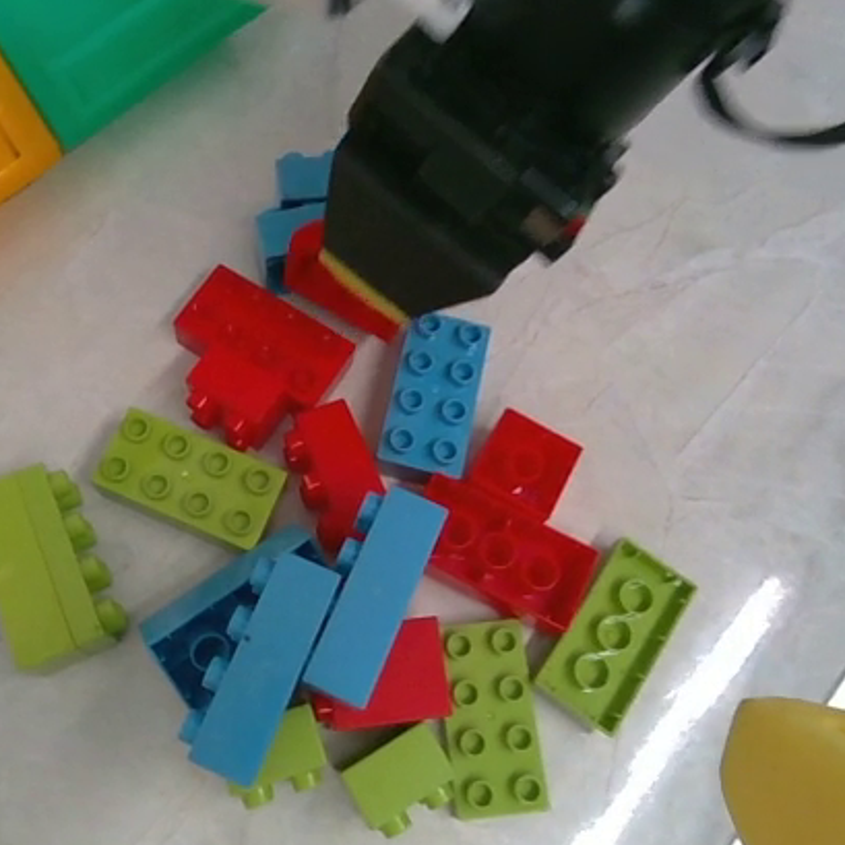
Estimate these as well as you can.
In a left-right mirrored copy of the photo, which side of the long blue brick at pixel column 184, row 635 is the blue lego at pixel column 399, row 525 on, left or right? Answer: Left.
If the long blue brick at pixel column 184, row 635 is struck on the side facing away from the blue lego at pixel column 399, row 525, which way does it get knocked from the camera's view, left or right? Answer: Right.
